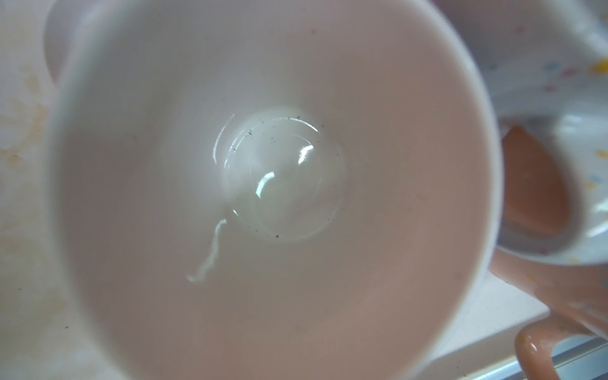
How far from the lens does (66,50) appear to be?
0.111 metres

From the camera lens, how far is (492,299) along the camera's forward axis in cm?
14.3

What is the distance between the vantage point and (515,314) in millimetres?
144

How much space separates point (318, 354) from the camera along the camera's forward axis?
63 millimetres

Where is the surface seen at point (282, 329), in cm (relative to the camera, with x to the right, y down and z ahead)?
(-0.6, 5.0, 7.9)

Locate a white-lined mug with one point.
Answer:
(280, 184)

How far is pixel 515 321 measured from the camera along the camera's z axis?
145 mm

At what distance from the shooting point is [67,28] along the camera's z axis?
4.30 inches

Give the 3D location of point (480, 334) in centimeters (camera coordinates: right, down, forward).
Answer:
(12.4, 9.5, 14.5)

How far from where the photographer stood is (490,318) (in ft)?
0.474

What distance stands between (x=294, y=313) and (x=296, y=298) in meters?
0.015

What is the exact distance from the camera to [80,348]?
0.135m

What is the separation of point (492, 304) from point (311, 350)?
153mm
